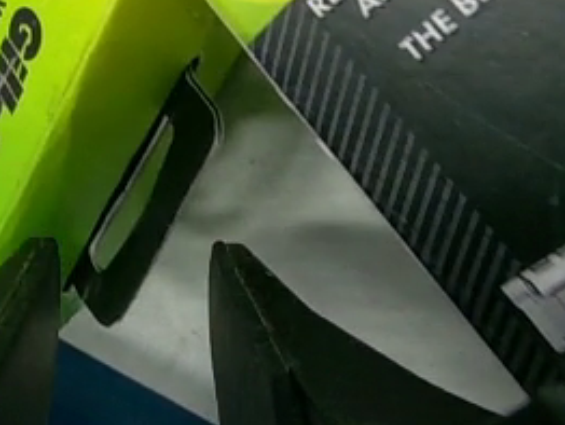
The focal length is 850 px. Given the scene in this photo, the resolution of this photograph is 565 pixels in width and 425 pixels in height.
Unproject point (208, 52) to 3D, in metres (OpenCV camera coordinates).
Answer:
(-0.013, -0.028, 0.149)

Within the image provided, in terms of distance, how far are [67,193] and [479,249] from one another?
7.4 cm

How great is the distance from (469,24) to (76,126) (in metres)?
0.065

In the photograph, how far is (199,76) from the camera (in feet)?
0.499

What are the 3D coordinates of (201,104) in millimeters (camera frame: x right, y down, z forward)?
(-14, -19, 146)

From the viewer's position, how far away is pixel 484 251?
0.106m

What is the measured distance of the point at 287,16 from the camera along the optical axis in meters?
0.110

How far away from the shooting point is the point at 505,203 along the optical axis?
0.339 ft

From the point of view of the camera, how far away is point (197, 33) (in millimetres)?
140

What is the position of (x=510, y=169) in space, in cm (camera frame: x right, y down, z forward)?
(2.5, -0.5, 10.2)

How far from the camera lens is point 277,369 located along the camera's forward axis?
89 millimetres

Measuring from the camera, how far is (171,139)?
150mm

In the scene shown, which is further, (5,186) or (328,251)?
(328,251)

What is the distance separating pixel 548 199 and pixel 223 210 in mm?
94

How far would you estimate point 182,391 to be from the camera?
0.202 metres

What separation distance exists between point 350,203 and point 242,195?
24 mm

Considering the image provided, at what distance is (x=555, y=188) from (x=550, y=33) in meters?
0.017

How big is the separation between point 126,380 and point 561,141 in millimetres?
136

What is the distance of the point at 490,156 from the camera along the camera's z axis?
10.3 cm
